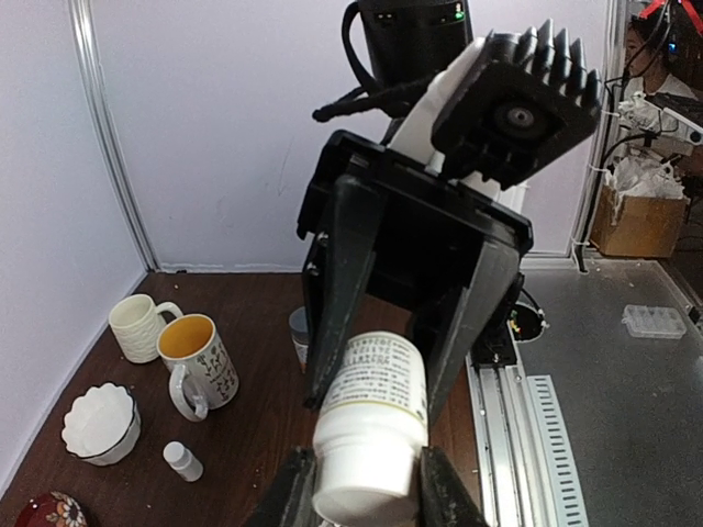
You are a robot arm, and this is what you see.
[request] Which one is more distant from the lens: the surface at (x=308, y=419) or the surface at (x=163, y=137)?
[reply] the surface at (x=163, y=137)
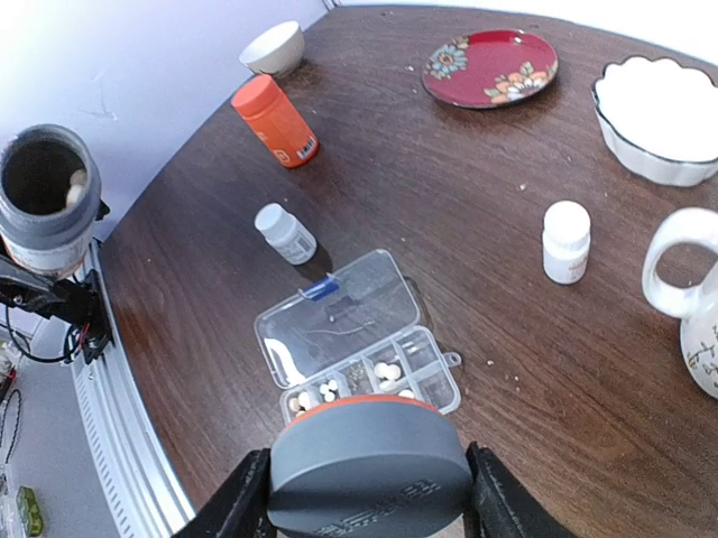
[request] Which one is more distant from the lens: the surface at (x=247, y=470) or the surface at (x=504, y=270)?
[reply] the surface at (x=504, y=270)
